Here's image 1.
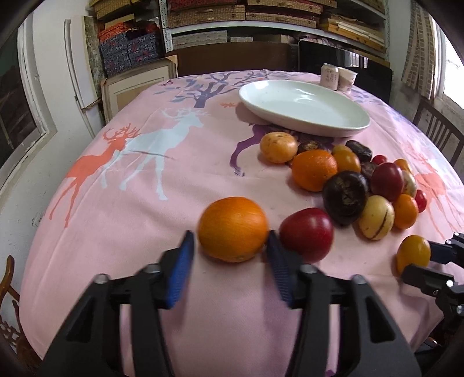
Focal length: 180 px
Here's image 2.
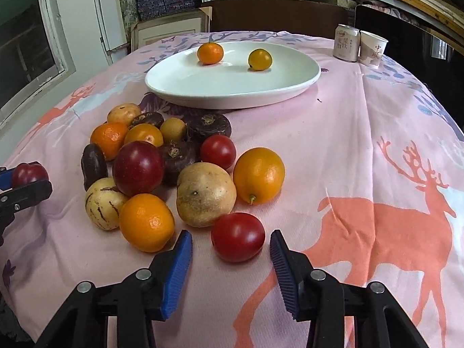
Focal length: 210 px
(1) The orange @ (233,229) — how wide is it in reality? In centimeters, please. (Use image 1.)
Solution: Approximately 4.4 centimeters
